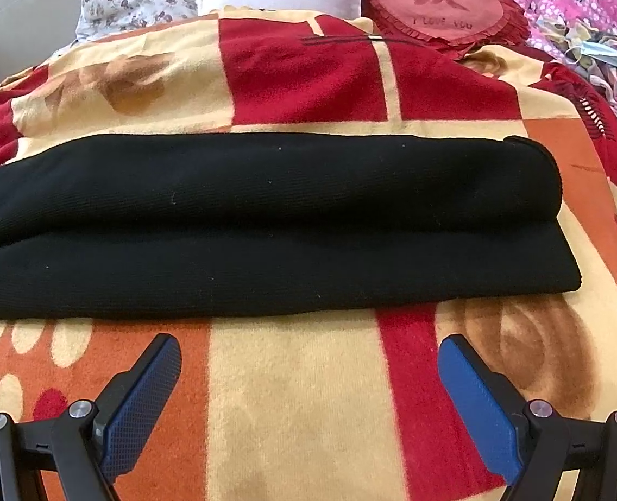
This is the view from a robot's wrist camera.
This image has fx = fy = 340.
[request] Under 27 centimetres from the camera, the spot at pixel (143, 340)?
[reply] yes
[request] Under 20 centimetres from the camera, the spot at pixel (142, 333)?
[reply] yes
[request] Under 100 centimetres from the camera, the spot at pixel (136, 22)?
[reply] yes
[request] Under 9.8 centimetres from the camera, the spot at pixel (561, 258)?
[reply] no
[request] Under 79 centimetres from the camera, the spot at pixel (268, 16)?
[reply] yes
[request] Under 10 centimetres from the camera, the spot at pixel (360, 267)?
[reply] no
